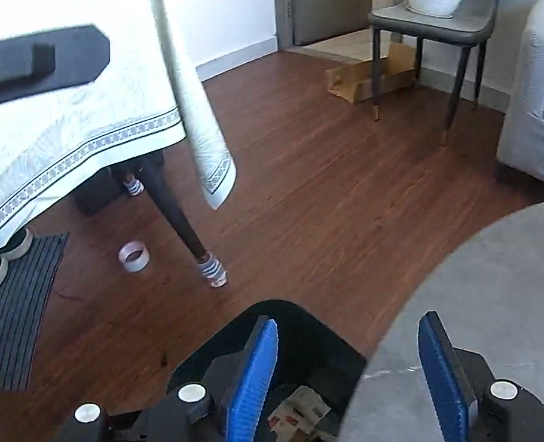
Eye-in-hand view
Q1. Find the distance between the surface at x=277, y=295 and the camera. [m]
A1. 0.840 metres

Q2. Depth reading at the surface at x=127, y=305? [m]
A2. 0.876 metres

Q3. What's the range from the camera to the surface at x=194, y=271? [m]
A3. 0.928 metres

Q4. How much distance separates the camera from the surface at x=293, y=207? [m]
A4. 1.053 metres

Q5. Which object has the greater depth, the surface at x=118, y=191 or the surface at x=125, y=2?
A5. The surface at x=118, y=191

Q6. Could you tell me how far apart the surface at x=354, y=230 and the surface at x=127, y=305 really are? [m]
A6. 0.627 metres

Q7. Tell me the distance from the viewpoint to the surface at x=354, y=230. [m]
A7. 0.953 metres

